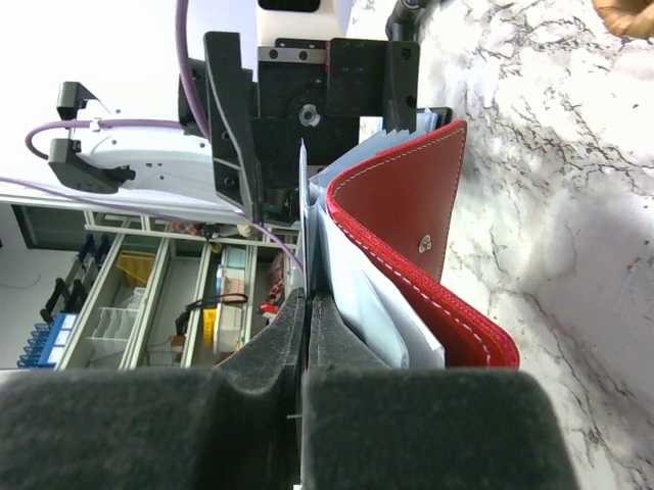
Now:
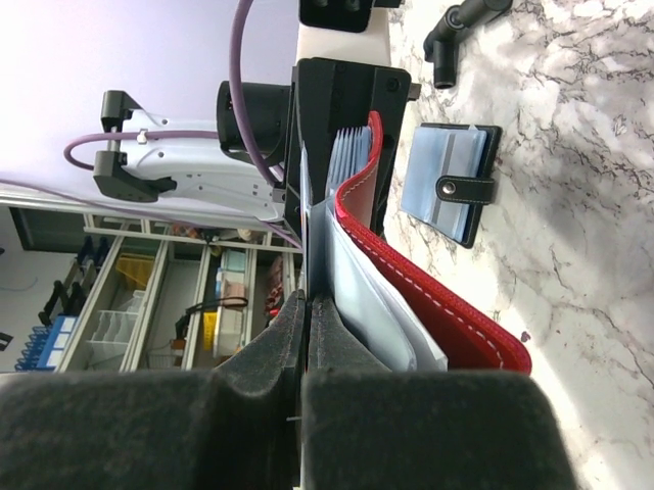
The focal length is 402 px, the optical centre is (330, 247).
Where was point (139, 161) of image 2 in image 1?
[93, 149]
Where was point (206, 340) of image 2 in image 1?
[206, 336]
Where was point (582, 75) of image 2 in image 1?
[519, 48]
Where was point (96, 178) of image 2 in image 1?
[51, 165]
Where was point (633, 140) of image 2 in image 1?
[559, 113]
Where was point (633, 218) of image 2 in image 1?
[558, 196]
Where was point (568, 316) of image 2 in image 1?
[503, 301]
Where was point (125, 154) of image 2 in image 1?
[79, 142]
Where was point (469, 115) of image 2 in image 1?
[426, 98]
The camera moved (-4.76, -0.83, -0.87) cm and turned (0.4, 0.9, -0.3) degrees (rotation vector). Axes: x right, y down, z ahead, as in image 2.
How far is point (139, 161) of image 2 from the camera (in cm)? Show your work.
In image 1: (93, 149)
Lens distortion: small
With the camera's turn undone = (93, 149) rotated by (-0.4, -0.9, 0.3) degrees = (85, 150)
Shift in x = 85 - 139 = -54 px
Pixels from centre = 85 - 330 = -245 px
Depth = (focal length · move right - pixels from centre · move ahead) / shift = (402 · (-4.76) - (-245) · (-0.87)) / (-54) = (-1913.52 - 213.15) / (-54) = -2126.67 / (-54) = 39.4 cm
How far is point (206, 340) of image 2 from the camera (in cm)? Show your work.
In image 1: (206, 336)
Lens distortion: small
With the camera's turn undone = (206, 336) rotated by (-0.4, -0.9, 0.3) degrees = (198, 339)
Shift in x = 198 - 206 = -8 px, too small to triangulate
Depth ≈ 250.0 cm
